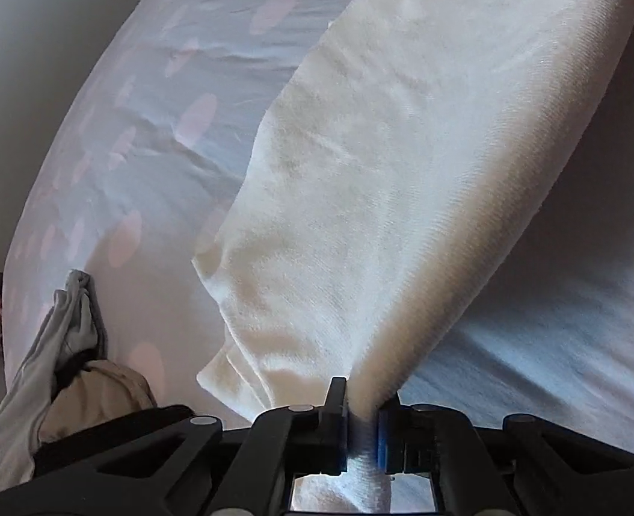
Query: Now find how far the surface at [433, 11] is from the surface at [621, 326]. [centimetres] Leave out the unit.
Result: 19.5
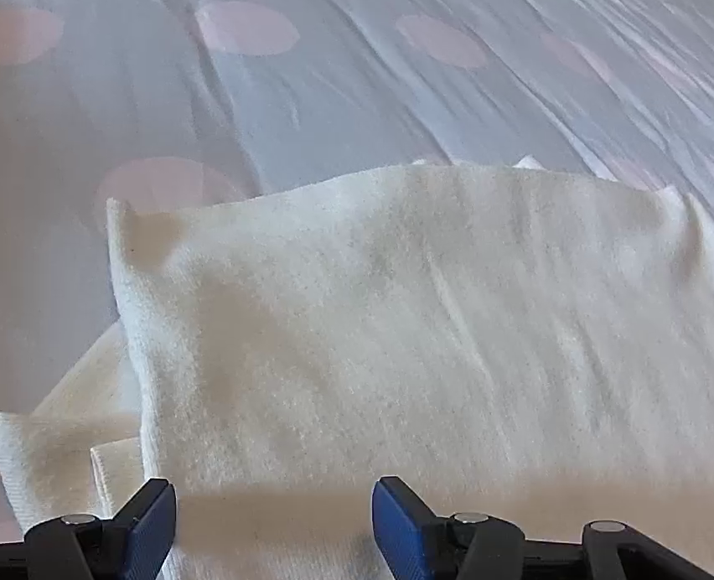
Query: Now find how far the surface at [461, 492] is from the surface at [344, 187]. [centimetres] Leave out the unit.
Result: 13.3
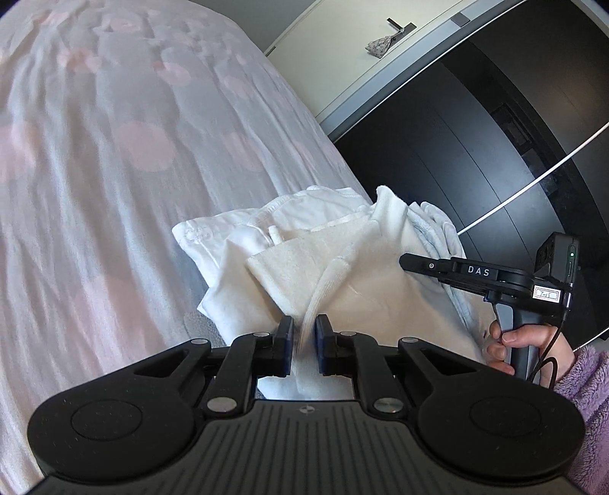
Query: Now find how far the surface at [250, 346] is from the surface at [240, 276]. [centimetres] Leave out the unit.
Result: 7.4
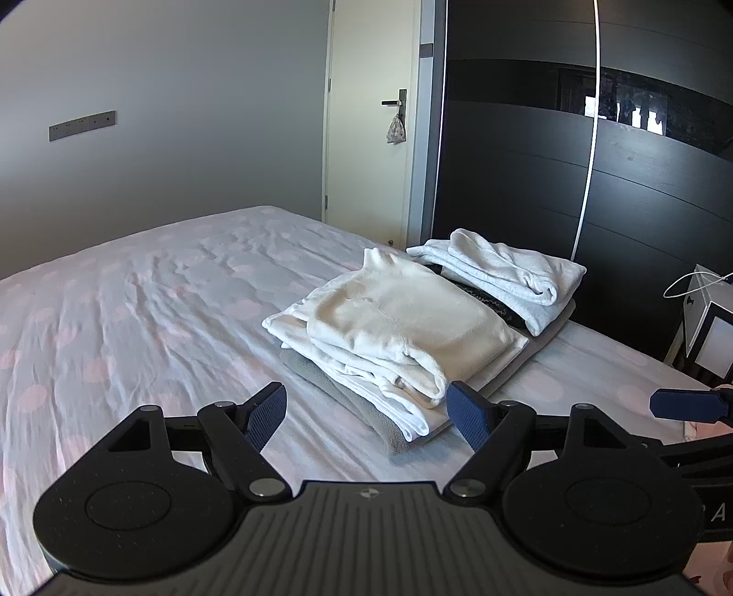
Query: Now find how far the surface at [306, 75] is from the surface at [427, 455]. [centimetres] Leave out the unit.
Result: 251.3
